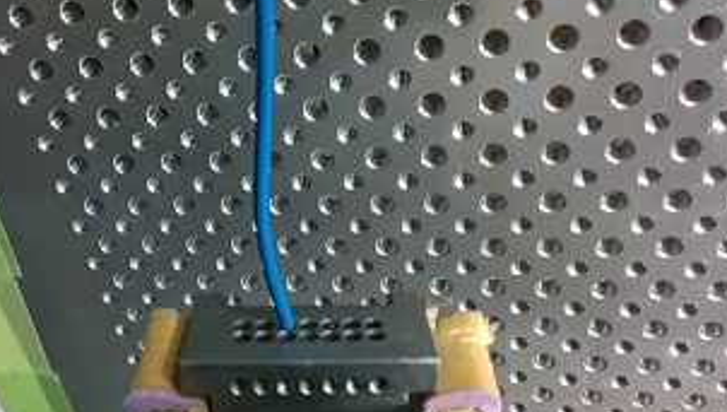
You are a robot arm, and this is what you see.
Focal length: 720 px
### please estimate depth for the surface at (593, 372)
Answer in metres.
0.31 metres

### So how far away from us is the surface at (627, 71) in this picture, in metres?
0.23 metres

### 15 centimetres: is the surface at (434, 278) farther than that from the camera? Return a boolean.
true

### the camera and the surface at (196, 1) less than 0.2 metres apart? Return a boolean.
false

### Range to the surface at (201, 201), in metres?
0.28 metres

